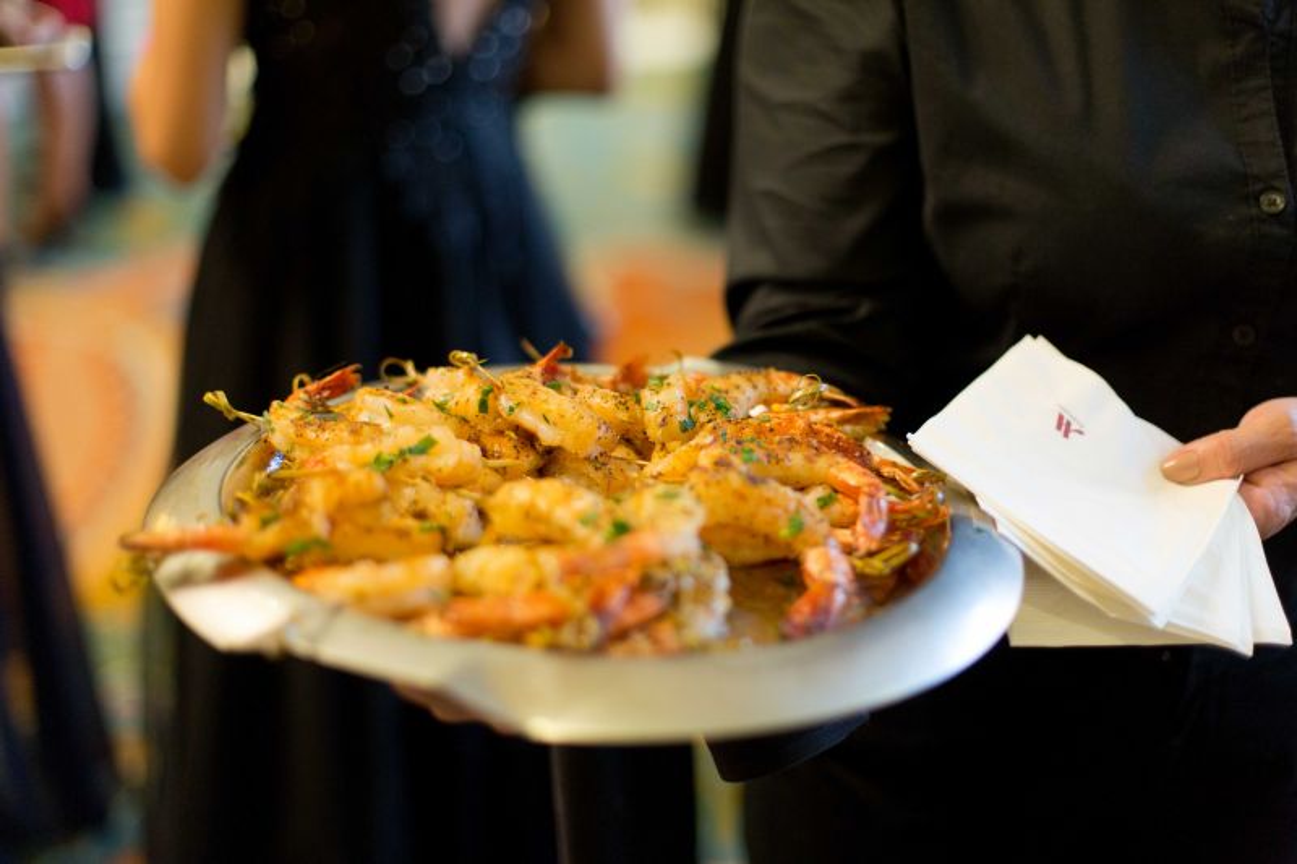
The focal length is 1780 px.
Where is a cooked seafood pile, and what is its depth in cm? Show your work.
Pixel: (577, 501)
Edges: (124, 540), (947, 514)
Apparent size = sqrt((947 - 124)^2 + (540 - 514)^2) = 823 px
Real size ≈ 40.3 cm
Depth = focal length * real size / apparent size = 1780 * 40.3 / 823 = 87.2 cm
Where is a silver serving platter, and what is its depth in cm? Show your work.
Pixel: (594, 680)
Edges: (172, 608), (989, 647)
Apparent size = sqrt((989 - 172)^2 + (647 - 608)^2) = 818 px
Real size ≈ 35.0 cm
Depth = focal length * real size / apparent size = 1780 * 35.0 / 818 = 76.2 cm
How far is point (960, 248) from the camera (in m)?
1.130
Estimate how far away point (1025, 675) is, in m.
1.146
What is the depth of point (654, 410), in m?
0.966
